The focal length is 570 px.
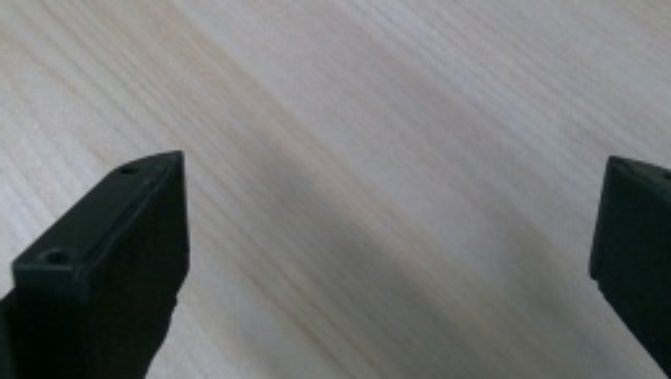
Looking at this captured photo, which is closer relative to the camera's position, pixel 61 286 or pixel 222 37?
pixel 61 286

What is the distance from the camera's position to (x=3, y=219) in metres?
0.135

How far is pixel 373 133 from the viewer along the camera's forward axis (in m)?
0.128

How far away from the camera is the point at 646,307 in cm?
7.8

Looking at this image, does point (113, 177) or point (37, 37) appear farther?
point (37, 37)

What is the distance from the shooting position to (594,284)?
0.117m

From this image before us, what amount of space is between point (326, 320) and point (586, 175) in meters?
0.064

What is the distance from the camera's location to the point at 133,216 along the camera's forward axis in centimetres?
7.5

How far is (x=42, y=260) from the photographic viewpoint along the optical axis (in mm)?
63

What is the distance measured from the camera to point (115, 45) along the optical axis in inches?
5.52

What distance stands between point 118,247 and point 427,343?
72 mm

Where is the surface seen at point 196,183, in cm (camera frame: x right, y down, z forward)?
(-3.2, -0.2, 13.2)

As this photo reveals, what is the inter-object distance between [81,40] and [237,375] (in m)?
0.091

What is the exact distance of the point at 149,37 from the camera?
0.457 ft

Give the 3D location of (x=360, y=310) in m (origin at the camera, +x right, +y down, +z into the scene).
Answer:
(0.005, 0.025, 0.122)

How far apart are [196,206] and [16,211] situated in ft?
0.146

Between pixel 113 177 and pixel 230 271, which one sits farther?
pixel 230 271

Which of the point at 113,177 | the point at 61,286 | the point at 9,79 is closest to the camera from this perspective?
the point at 61,286

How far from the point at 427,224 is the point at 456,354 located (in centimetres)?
2.7

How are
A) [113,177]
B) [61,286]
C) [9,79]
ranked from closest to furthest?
1. [61,286]
2. [113,177]
3. [9,79]

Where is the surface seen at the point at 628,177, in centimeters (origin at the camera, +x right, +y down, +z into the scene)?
(4.1, -0.2, 7.8)

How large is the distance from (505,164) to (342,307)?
4.7cm

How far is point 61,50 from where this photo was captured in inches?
5.58
